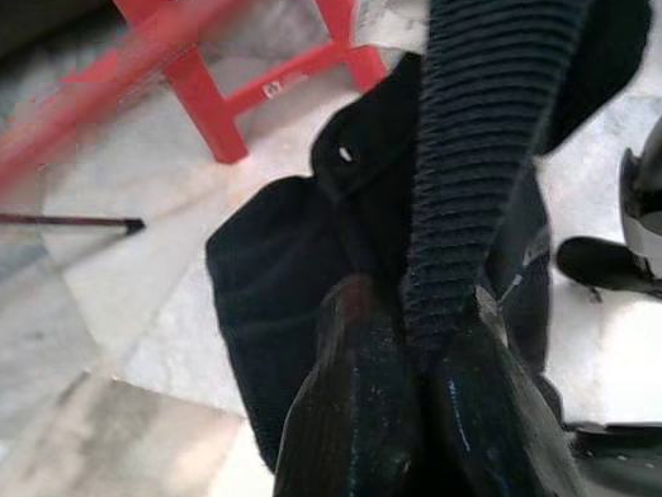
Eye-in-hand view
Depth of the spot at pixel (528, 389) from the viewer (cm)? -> 6.1 centimetres.
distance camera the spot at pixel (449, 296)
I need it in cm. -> 6.6 centimetres.
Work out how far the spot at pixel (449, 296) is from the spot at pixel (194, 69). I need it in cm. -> 73.8 centimetres.
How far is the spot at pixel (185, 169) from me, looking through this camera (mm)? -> 914 millimetres.
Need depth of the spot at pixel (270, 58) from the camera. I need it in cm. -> 94.5 centimetres.
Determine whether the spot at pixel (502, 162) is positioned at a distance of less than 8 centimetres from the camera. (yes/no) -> Yes.
